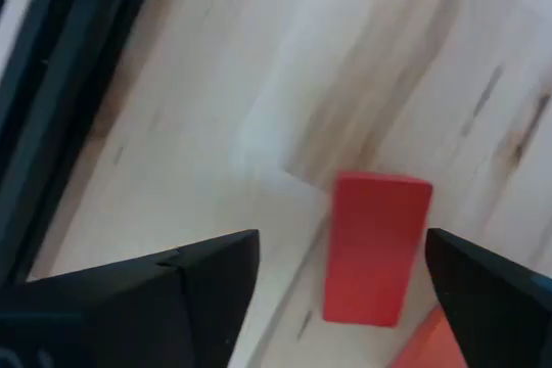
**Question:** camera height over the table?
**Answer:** 122 mm

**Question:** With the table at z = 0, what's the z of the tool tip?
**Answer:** 15 mm

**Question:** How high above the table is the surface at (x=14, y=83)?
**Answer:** 16 mm

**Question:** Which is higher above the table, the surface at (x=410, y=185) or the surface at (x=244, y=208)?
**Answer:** the surface at (x=410, y=185)

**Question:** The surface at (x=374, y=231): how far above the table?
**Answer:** 21 mm

